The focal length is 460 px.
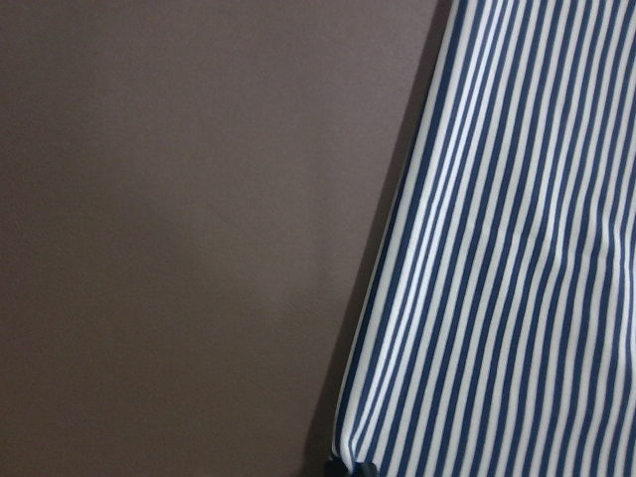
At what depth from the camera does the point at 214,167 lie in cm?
15.0

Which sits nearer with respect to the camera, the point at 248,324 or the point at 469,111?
the point at 248,324

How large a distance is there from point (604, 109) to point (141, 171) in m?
0.181

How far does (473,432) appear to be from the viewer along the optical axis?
0.170 m

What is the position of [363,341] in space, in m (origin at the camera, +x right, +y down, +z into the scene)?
(0.015, 0.035, 0.159)

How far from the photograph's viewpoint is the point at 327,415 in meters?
0.159

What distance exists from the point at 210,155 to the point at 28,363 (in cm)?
8.3

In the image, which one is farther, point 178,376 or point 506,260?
point 506,260

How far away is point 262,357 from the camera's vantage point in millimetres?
154

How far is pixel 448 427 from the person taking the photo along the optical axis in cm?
16.8

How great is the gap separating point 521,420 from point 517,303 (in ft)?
0.147

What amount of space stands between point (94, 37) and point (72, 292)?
7.9 cm

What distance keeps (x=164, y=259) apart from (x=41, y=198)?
0.132 ft

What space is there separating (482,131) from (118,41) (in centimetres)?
13.0

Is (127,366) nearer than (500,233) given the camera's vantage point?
Yes

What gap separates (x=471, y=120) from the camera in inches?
6.82

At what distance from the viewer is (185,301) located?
0.148 m

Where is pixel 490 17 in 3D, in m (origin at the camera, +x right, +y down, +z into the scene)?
(0.065, -0.085, 0.175)

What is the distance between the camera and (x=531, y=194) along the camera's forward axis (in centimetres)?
17.9

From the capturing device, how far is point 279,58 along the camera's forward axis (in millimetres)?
156

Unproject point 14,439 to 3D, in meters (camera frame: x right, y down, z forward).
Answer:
(-0.090, 0.059, 0.136)
